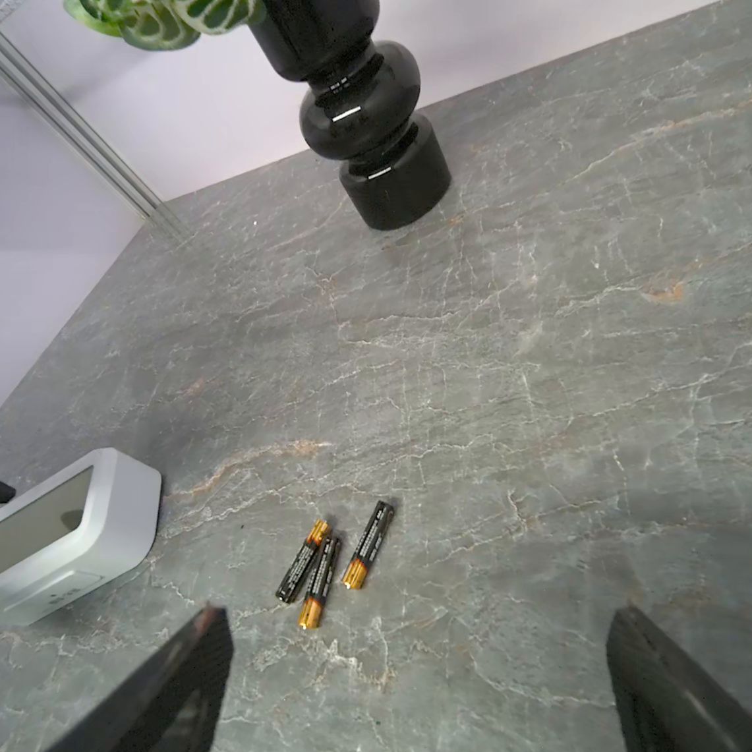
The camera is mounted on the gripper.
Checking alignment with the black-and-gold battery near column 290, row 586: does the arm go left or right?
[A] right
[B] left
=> [B]
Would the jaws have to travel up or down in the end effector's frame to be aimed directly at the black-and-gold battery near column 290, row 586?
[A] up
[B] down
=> [B]
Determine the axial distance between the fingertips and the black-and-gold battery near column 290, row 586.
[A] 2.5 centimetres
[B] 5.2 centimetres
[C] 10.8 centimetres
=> [C]
